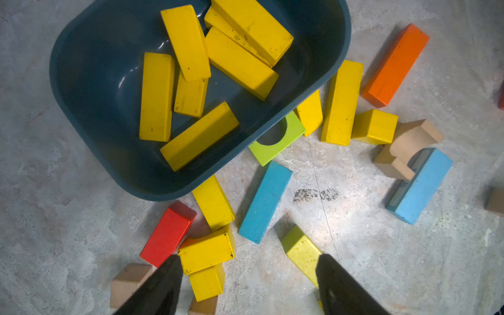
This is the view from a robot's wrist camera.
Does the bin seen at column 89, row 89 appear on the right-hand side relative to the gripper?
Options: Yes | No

No

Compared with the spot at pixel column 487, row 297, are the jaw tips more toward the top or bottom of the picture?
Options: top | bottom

top

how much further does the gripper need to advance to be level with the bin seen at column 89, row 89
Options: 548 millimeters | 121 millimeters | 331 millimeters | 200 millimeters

121 millimeters

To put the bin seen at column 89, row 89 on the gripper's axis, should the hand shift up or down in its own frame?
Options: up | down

up

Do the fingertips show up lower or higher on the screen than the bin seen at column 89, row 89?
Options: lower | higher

lower

